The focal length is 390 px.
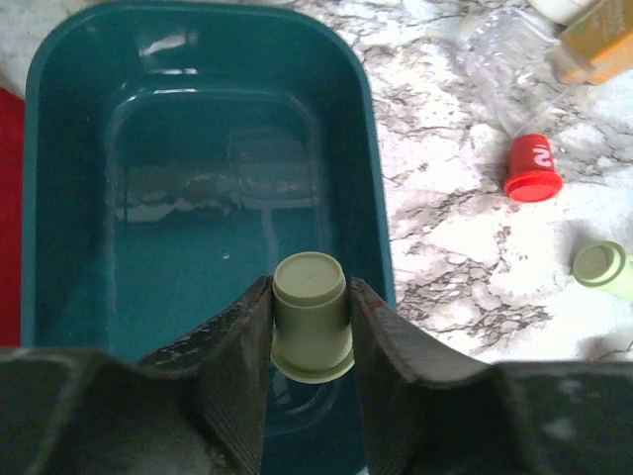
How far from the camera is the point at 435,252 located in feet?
0.885

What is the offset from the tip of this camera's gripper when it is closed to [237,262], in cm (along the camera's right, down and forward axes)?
(-4.2, -0.3, 8.9)

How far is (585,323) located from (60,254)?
1.120 feet

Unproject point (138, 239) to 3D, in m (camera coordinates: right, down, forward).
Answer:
(-0.106, 0.001, 0.230)

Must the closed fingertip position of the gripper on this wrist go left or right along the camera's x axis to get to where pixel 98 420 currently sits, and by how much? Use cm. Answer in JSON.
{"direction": "left", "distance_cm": 2.0}

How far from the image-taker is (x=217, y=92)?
249 mm

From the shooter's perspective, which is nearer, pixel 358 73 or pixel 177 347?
pixel 177 347

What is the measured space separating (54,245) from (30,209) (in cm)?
2.1

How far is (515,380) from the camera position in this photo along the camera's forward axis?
3.9 cm

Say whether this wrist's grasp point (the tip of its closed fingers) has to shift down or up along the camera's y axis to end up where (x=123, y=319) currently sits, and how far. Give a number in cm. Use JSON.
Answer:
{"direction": "down", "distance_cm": 2.8}

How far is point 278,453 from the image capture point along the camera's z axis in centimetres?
20.4

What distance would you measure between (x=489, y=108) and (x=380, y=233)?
170 mm

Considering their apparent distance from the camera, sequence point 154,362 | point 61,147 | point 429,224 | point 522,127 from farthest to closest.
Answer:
point 522,127
point 429,224
point 61,147
point 154,362

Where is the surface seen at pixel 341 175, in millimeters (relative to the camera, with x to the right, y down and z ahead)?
(15, -38, 234)

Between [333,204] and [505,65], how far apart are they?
0.165 meters

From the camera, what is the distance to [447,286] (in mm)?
268

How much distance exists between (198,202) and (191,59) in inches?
3.31

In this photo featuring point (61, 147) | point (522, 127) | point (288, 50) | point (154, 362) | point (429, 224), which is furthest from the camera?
point (522, 127)

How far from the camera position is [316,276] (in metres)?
0.133

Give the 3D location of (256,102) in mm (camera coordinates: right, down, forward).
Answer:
(-39, -90, 254)

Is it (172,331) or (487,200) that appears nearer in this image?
(172,331)

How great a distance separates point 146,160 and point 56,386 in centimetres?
22.2

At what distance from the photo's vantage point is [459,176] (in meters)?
0.283

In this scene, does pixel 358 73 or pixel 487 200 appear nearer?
pixel 358 73

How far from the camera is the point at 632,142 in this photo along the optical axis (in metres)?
0.319

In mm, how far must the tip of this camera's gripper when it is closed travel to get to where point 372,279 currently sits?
64

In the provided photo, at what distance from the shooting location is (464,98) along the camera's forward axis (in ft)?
0.963
